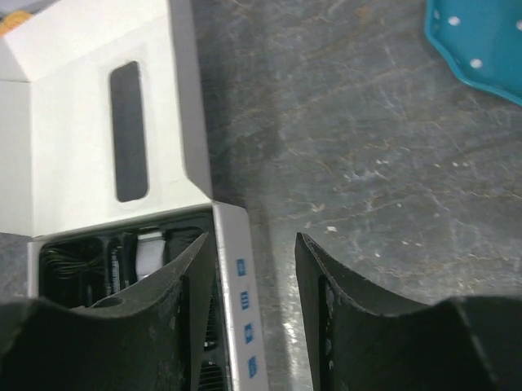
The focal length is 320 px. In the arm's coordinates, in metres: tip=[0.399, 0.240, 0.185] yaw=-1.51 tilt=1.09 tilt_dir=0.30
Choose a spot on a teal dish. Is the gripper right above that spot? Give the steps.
Teal dish: pixel (481, 41)
Spot straight below the gripper: (331, 246)
Gap right in the picture ≈ 0.133 m
Gap up in the picture ≈ 0.161 m
Picture right, in the arm's axes = (cos(yaw), sin(yaw)) = (cos(-1.51), sin(-1.51)) = (0.061, -0.998)
Picture up, in the arm's axes = (-sin(yaw), cos(yaw)) = (0.998, 0.061)
Move = gap right × picture right + gap up × picture up = 0.133 × (0.061, -0.998) + 0.161 × (0.998, 0.061) = (0.169, -0.123) m
New position = tip + move = (0.399, 0.240) + (0.169, -0.123) = (0.568, 0.117) m
Distance to move = √(0.169² + (-0.123)²) = 0.209 m
Lined up (within 0.02 m)? 0.209 ≥ 0.02, so no
